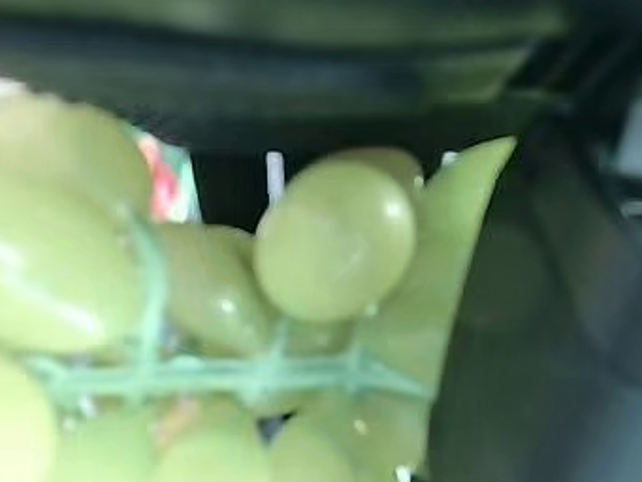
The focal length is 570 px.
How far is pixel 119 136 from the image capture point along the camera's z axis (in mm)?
89

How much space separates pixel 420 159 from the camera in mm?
102

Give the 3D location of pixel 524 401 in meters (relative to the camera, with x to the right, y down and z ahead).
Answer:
(0.024, 0.019, 0.064)

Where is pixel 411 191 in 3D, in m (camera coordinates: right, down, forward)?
(0.015, -0.008, 0.094)

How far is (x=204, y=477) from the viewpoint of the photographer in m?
0.091

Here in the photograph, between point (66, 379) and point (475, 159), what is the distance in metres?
0.070

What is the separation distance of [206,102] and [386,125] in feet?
0.092

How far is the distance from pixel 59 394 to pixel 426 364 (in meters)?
0.055

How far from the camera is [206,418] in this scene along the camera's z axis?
0.314ft

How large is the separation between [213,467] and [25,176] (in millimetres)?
52

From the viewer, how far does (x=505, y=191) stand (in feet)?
0.219

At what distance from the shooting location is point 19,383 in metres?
0.072

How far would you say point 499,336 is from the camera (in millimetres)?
67

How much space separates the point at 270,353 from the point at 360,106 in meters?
0.048

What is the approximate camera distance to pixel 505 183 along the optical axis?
0.067 m

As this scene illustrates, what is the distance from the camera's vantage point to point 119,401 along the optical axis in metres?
0.088

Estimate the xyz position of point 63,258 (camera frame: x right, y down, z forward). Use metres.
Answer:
(-0.032, 0.003, 0.074)

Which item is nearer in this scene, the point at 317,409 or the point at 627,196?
the point at 627,196

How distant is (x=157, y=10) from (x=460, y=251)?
2.13 inches

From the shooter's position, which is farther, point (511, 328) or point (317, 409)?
point (317, 409)

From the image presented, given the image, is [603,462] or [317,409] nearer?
[603,462]
